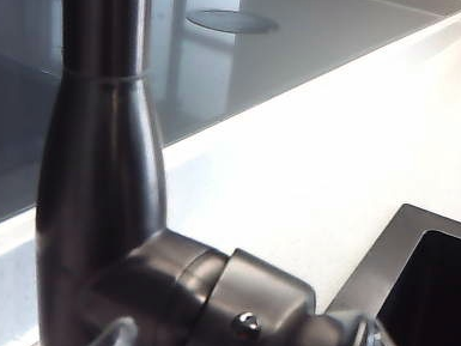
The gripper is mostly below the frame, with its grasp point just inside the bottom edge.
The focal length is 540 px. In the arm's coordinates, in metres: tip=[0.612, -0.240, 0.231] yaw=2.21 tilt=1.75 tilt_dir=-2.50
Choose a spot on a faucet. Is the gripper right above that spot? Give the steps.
Faucet: pixel (228, 320)
Going straight down, the gripper lands: below the picture
Offset right in the picture: about -0.009 m
Offset up in the picture: about 0.050 m
Picture right, in the arm's axes = (cos(yaw), sin(yaw)) = (cos(2.21), sin(2.21)) = (-0.597, 0.803)
Picture up, in the arm's axes = (-sin(yaw), cos(yaw)) = (-0.803, -0.597)
Move = offset right * picture right + offset up * picture up = -0.009 * (-0.597, 0.803) + 0.050 * (-0.803, -0.597) = (-0.035, -0.037) m
Target = tip + move = (0.612, -0.240) + (-0.035, -0.037) = (0.577, -0.277) m
Length of the move = sqrt((-0.035)^2 + (-0.037)^2) = 0.051 m
Lined up (within 0.02 m)? 0.051 >= 0.02, so no
